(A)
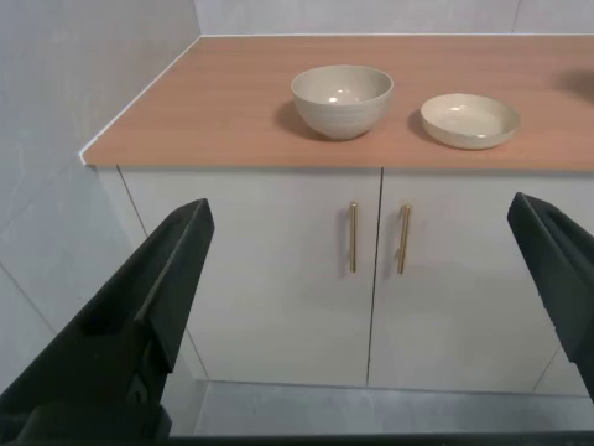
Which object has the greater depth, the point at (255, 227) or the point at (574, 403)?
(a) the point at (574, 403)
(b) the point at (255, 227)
a

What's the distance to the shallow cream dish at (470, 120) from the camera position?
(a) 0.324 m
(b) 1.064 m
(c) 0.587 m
c

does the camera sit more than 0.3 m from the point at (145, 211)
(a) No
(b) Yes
b

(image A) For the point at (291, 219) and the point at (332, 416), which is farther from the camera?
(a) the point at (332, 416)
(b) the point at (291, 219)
a

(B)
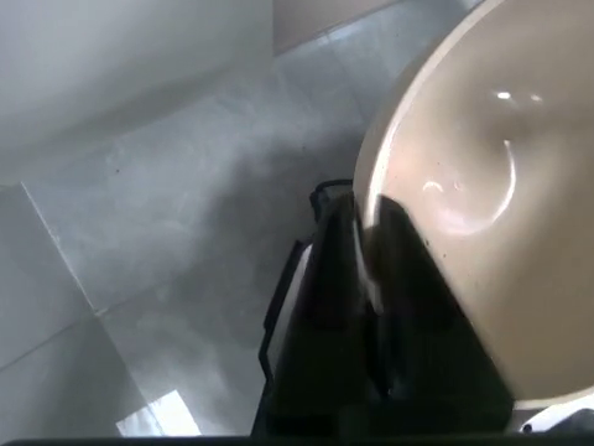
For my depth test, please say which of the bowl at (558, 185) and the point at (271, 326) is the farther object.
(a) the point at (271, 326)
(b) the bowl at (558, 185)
a

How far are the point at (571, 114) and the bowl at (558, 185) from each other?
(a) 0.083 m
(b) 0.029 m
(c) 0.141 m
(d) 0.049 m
b

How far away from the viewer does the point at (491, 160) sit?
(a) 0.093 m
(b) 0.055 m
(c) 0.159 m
c

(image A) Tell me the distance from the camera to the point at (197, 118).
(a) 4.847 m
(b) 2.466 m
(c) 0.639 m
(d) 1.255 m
c

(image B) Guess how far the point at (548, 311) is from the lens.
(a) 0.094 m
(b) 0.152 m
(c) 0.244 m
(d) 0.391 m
b

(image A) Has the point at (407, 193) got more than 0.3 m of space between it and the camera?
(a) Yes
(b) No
a

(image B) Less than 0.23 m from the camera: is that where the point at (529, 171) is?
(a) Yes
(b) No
a

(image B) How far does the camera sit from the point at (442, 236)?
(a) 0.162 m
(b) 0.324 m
a

